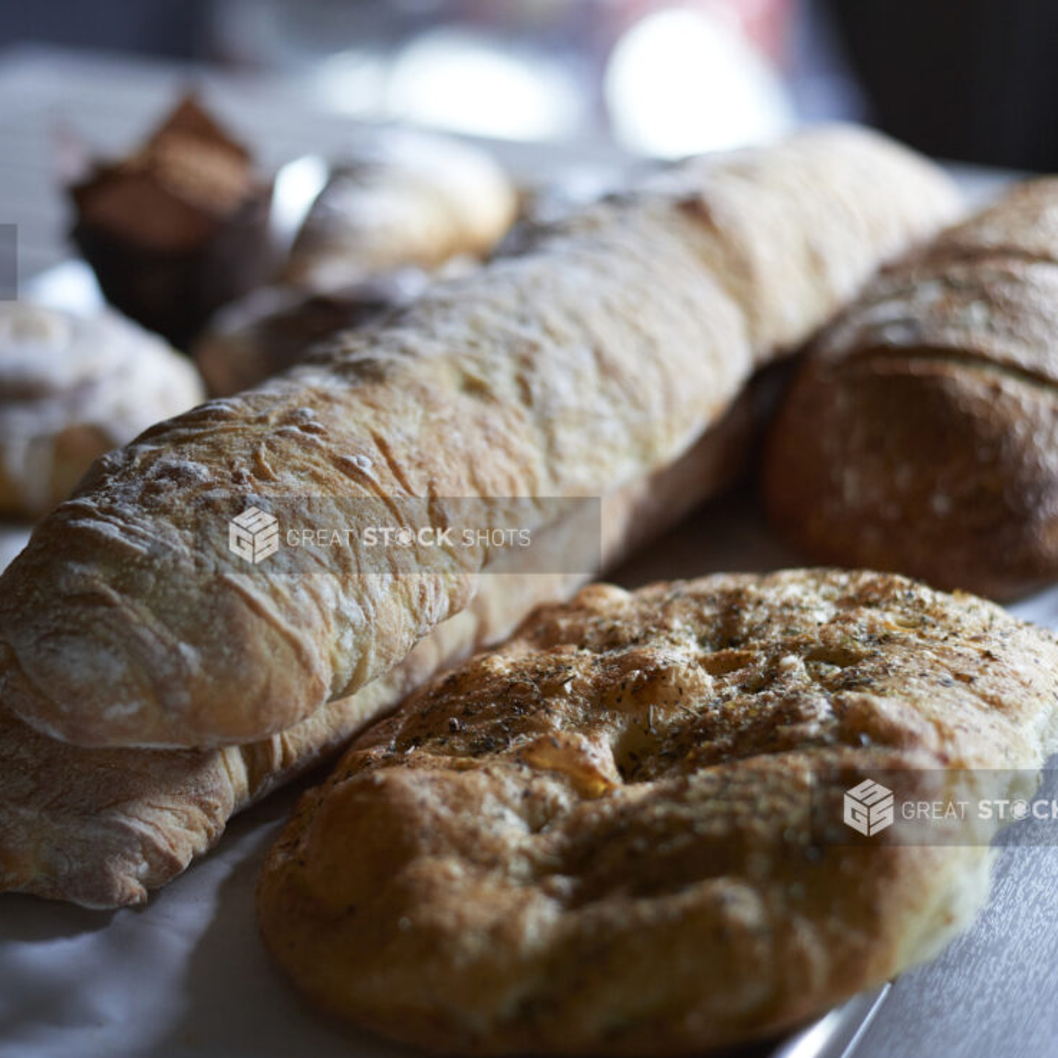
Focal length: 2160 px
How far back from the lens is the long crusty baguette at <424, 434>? roughly 591 mm
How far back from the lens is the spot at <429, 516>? roughly 579 mm
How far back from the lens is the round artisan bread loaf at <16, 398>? roughly 699 mm
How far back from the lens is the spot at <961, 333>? roughly 672 mm
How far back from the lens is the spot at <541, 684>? roughly 553 mm
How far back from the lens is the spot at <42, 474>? roughly 696 mm
